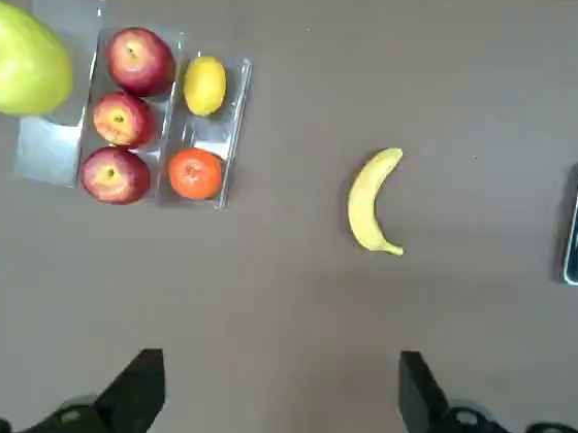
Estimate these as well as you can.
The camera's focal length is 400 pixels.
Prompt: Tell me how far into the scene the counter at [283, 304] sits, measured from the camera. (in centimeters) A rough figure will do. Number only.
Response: 66

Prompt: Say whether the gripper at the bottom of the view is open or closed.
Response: The gripper looks open, with its two dark jaws far apart.

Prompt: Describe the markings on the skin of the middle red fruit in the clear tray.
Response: Red with a yellow patch

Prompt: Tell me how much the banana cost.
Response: I can't tell the banana's price from a photo.

